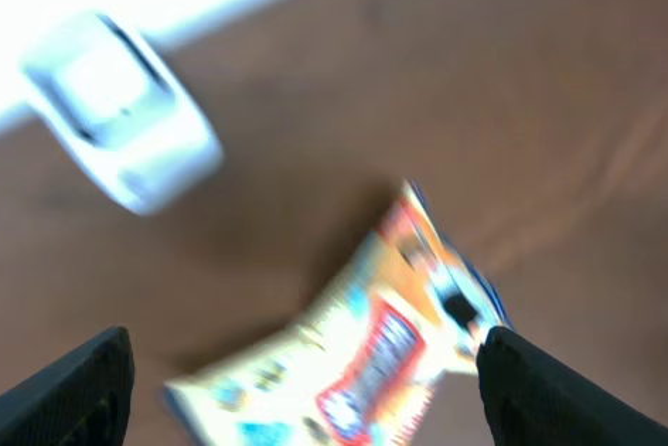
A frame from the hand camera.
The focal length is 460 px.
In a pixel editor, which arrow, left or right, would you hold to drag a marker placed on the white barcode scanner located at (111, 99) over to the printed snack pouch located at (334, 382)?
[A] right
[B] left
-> A
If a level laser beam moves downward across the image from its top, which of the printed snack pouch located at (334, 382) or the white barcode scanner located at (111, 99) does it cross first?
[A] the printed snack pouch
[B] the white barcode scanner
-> B
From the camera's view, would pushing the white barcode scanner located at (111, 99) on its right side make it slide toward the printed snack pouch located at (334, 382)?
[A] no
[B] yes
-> A
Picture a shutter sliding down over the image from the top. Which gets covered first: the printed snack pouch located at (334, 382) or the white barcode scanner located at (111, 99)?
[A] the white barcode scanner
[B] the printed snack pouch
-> A
